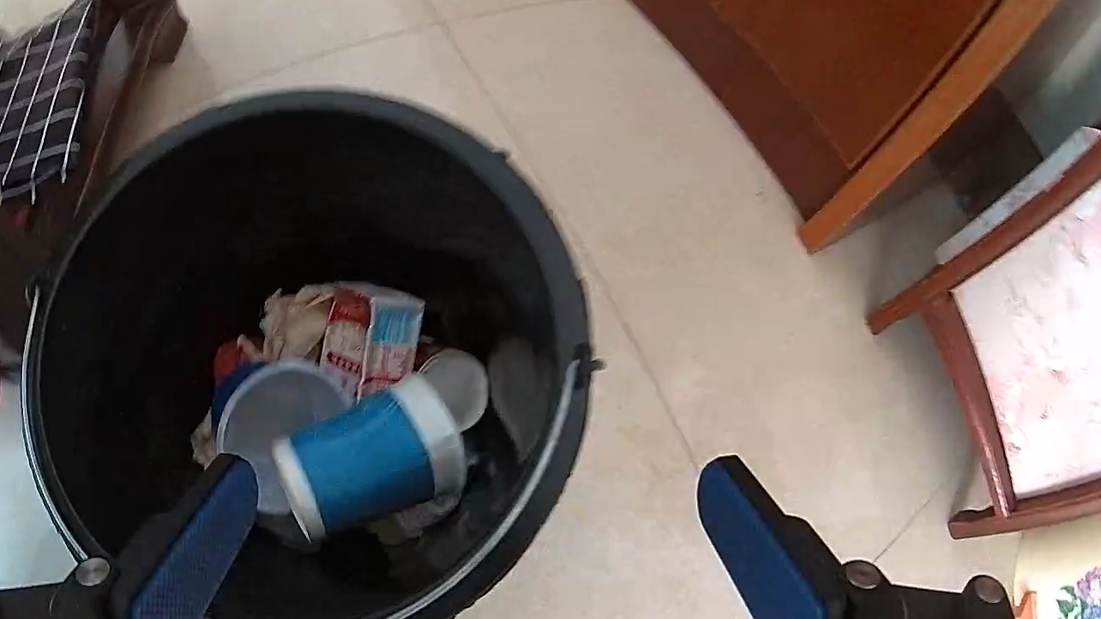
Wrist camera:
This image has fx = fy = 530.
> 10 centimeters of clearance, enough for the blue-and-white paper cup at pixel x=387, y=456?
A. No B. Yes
B.
